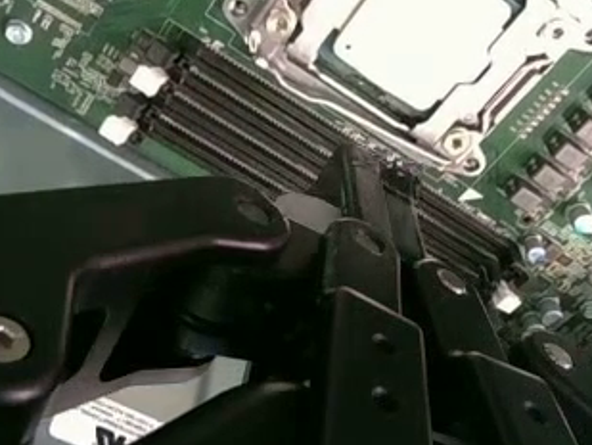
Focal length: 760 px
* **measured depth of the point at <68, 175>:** 23.5 cm
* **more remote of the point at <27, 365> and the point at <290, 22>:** The point at <290, 22>
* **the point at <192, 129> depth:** 25.2 cm
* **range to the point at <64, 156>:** 24.0 cm
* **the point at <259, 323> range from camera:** 11.2 cm
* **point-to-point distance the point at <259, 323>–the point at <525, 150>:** 17.1 cm
